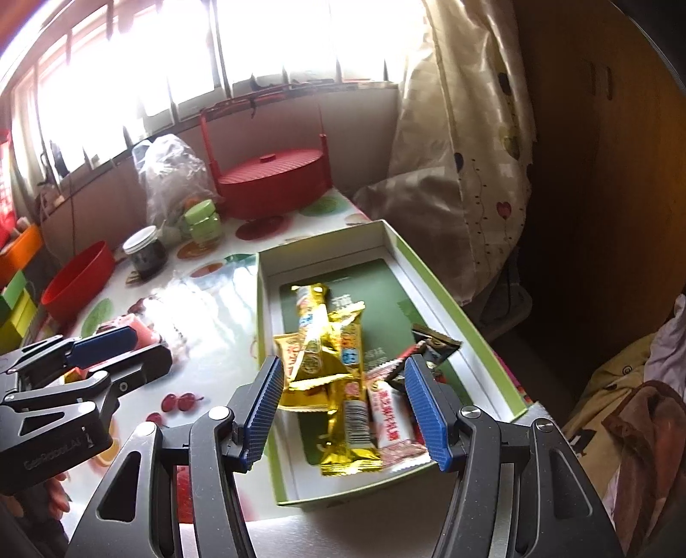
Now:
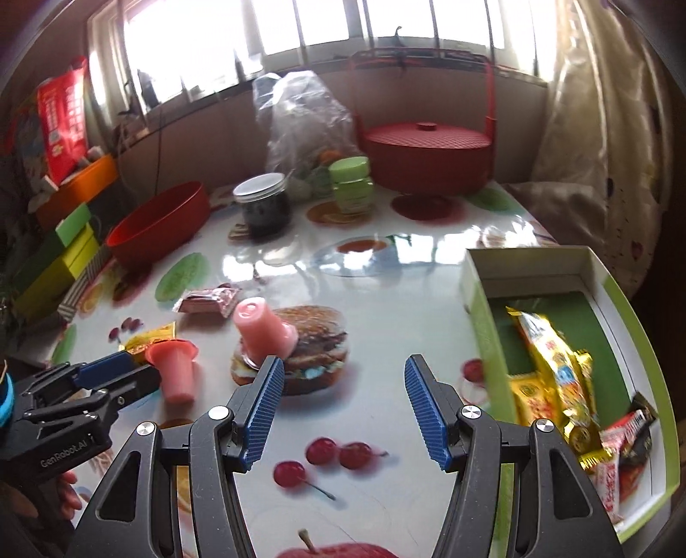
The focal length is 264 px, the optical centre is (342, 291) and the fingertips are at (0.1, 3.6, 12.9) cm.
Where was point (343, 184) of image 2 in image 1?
[196, 224]
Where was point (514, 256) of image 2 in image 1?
[305, 246]
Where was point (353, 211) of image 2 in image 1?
[206, 244]
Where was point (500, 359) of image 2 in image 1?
[264, 326]
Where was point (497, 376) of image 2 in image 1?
[261, 339]
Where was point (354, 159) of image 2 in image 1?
[203, 203]
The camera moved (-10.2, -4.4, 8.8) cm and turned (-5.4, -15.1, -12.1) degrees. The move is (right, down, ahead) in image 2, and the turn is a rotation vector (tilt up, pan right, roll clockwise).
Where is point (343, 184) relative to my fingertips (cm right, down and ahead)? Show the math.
In image 1: (196, 224)
Lens distortion: too large to triangulate
Depth by eye ~ 30.4 cm
Right of the camera ~ 0.1 cm
Down from the camera ~ -13.1 cm
From the fingertips = (right, down, depth) - fingertips = (0.1, -13.1, 30.4) - (0.1, 3.6, 12.9) = (0.0, -16.7, 17.5) cm
Between the fingers? no
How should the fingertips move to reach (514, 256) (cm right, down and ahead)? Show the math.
In image 1: (305, 246)
Lens distortion: too large to triangulate
Depth by eye ~ 19.0 cm
Right of the camera ~ 14.8 cm
Down from the camera ~ -3.1 cm
From the fingertips = (right, down, depth) - fingertips = (14.8, -3.1, 19.0) - (0.1, 3.6, 12.9) = (14.7, -6.7, 6.1) cm
Between the fingers? no
